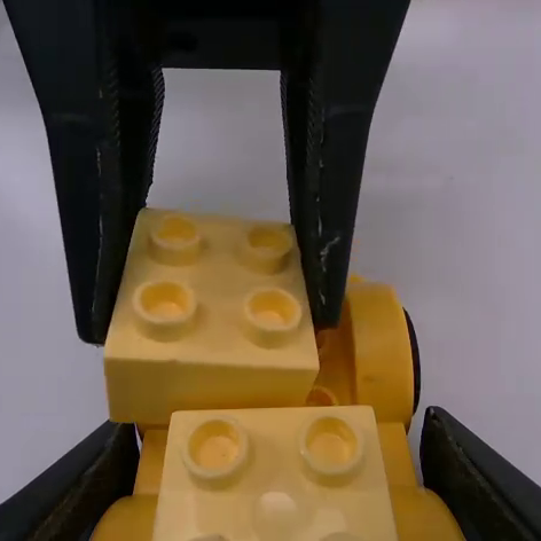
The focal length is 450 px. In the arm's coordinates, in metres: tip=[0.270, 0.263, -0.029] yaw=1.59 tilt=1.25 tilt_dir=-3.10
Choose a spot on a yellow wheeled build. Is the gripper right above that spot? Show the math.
Yellow wheeled build: pixel (383, 347)
Where the gripper would land: (282, 436)
Gap right in the picture ≈ 0.021 m
Gap up in the picture ≈ 0.010 m
Picture right, in the arm's axes = (cos(yaw), sin(yaw)) = (cos(1.59), sin(1.59)) = (-0.019, 1.000)
Picture up, in the arm's axes = (-sin(yaw), cos(yaw)) = (-1.000, -0.019)
Move = gap right * picture right + gap up * picture up = 0.021 * (-0.019, 1.000) + 0.010 * (-1.000, -0.019) = (-0.010, 0.021) m
Goal = tip + move = (0.270, 0.263) + (-0.010, 0.021) = (0.260, 0.284) m
Length of the move = sqrt((-0.010)^2 + 0.021^2) = 0.023 m
Lined up (within 0.02 m)? 0.023 >= 0.02, so no
